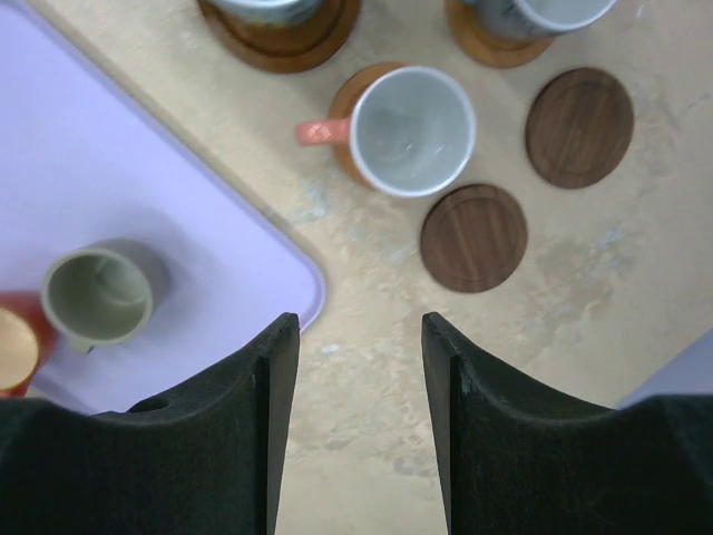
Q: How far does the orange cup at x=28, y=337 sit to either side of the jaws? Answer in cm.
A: 21.5 centimetres to the left.
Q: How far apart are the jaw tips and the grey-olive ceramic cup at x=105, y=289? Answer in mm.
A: 257 millimetres.
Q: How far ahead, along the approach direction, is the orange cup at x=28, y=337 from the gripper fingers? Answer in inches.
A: 2.4 inches.
